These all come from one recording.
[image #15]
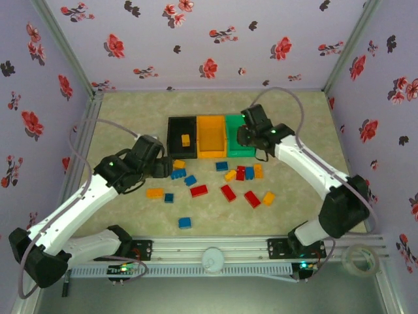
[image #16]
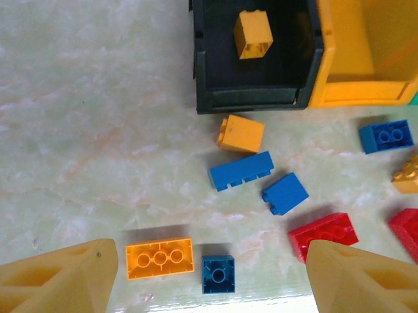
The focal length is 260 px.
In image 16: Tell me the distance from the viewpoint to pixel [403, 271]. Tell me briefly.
It's 6.8 centimeters away.
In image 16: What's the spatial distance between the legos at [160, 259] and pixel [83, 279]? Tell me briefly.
19.3 centimeters
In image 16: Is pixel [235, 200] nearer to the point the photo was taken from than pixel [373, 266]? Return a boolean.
false
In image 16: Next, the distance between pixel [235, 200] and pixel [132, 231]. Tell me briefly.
My estimate is 11.5 centimeters.
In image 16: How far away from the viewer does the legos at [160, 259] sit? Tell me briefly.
25.2 centimeters, roughly.
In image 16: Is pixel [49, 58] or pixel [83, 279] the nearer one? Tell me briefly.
That would be pixel [83, 279].
